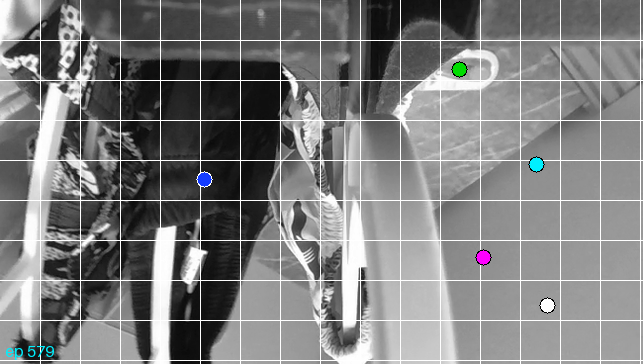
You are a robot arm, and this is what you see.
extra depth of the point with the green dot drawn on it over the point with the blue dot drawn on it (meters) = 0.397
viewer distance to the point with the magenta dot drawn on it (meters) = 0.739
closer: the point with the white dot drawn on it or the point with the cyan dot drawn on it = point with the white dot drawn on it
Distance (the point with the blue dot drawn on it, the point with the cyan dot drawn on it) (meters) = 0.663
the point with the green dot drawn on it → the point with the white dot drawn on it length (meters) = 0.381
